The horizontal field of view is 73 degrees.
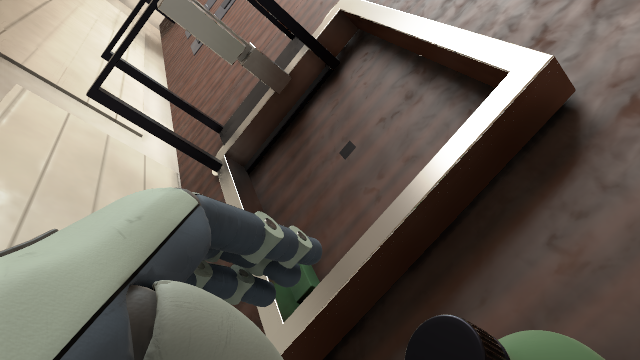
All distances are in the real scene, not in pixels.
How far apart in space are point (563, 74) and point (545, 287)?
0.650 ft

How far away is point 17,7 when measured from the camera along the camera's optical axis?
5.568ft

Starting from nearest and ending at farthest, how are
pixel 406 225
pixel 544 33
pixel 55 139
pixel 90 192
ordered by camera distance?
pixel 406 225 < pixel 544 33 < pixel 90 192 < pixel 55 139

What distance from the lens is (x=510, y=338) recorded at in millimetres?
202

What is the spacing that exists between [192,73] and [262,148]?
0.967 meters

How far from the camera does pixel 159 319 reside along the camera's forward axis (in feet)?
0.240

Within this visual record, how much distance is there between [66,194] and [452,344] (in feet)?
2.616

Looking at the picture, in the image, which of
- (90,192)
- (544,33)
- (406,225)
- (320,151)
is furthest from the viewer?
(90,192)

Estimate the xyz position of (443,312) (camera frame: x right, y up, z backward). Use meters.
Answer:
(0.120, -0.128, -0.421)

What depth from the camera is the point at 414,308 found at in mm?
446

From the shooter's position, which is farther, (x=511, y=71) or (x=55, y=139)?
(x=55, y=139)

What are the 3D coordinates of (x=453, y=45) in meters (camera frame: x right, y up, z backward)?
(0.155, 0.156, -0.505)

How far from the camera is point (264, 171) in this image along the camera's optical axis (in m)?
0.838

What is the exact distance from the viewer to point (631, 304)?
1.038ft

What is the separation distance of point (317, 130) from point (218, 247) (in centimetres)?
64.5

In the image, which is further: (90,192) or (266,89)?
(266,89)

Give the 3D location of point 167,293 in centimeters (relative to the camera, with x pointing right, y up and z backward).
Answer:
(-2.7, -2.0, -7.7)

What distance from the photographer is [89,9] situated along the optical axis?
8.303 feet

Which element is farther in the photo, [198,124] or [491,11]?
[198,124]

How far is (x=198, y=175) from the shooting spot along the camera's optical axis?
108.4 cm

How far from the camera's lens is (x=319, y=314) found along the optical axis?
450mm

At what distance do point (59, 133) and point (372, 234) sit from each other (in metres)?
0.800

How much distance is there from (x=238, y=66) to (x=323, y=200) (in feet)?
2.559
